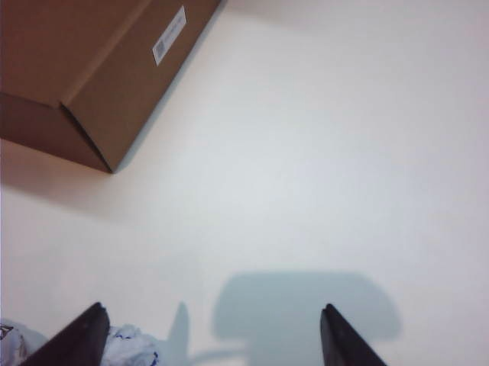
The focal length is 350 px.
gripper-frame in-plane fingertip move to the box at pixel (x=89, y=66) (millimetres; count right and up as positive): -67, 43
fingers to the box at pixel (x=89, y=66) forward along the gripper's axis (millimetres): 102
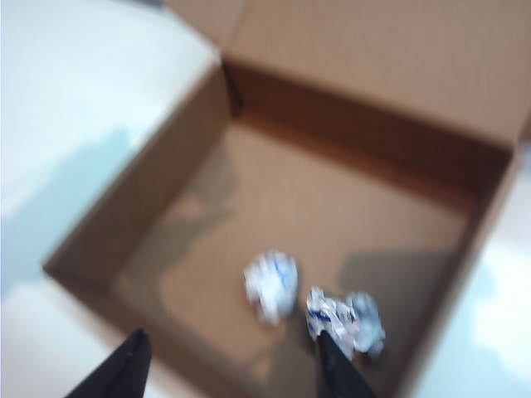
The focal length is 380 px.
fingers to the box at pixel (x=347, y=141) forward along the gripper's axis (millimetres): 194
